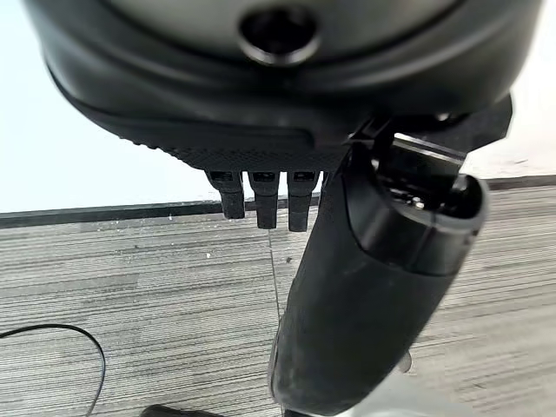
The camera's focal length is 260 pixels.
Query: Quick one: depth of the spot at 127,392?
Result: 512 mm or so.
Query: whether the spot at 263,55 is farther from the viewer than the spot at 541,147
Result: Nope.
Query: Which is farther from the spot the photo was taken from, the spot at 329,241 or the spot at 541,163?
Result: The spot at 541,163 is further away.
Query: need distance the spot at 541,147 to the spot at 127,392
Result: Approximately 1030 mm.
